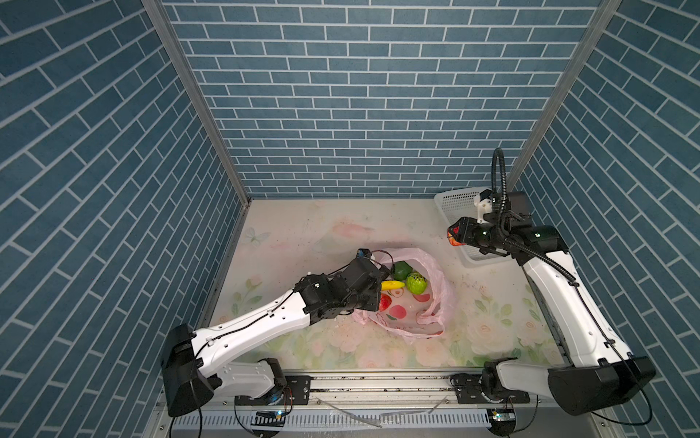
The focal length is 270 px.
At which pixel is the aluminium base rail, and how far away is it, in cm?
(385, 389), 76.9 cm
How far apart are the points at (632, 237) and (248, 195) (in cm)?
135.7
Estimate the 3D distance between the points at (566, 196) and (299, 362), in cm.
99.7
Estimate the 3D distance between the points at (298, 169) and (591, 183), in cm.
101.8
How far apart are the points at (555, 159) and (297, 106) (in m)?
0.92
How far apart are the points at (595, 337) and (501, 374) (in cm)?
29.7
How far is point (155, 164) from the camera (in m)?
0.74
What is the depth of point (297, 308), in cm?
47.8
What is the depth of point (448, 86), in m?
0.89
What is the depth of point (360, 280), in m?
0.54
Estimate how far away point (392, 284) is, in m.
0.94
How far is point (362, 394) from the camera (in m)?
0.75
